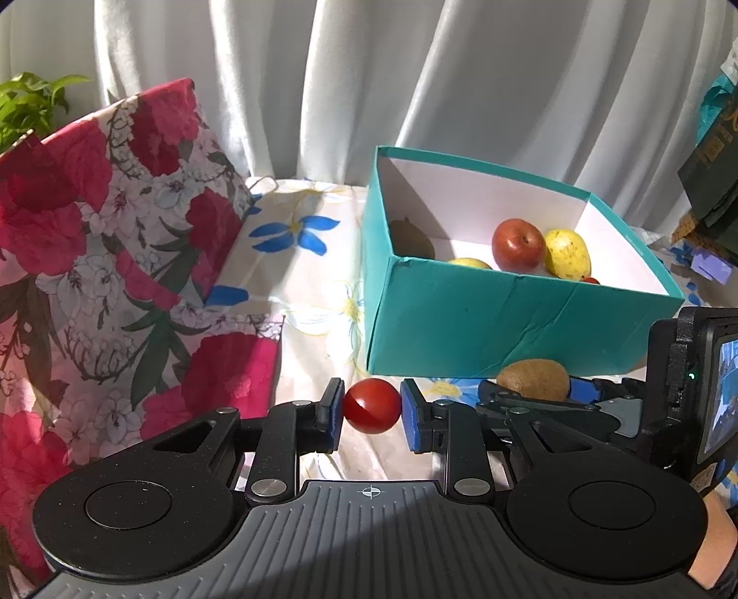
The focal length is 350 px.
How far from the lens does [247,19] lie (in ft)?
0.977

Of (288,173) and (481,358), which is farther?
(288,173)

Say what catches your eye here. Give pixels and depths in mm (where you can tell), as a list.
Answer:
- yellow pear (568, 254): 359 mm
- dark green bag (711, 184)
- red apple (518, 244): 347 mm
- small red tomato (371, 406): 126 mm
- red-flowered cushion (116, 254): 208 mm
- green plant (28, 102)

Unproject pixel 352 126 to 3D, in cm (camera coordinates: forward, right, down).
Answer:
(41.9, -2.2, -23.8)

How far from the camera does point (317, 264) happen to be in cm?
34.8

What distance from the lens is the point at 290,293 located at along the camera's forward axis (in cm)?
31.2

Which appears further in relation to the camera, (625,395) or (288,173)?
(288,173)

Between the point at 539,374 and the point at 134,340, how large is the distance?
30.7cm

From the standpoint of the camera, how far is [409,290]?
0.200 metres

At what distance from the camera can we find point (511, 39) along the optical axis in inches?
13.27

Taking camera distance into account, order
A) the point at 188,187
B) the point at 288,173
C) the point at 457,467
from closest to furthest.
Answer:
the point at 457,467, the point at 188,187, the point at 288,173

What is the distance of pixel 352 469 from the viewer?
202 mm

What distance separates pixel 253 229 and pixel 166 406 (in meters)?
0.238

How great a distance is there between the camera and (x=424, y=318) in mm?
215

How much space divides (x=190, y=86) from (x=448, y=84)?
32.0 cm

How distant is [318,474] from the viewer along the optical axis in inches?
7.71

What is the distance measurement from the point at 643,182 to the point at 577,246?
1.190 feet

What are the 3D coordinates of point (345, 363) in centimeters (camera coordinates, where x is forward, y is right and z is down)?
(26.3, -1.8, 4.6)
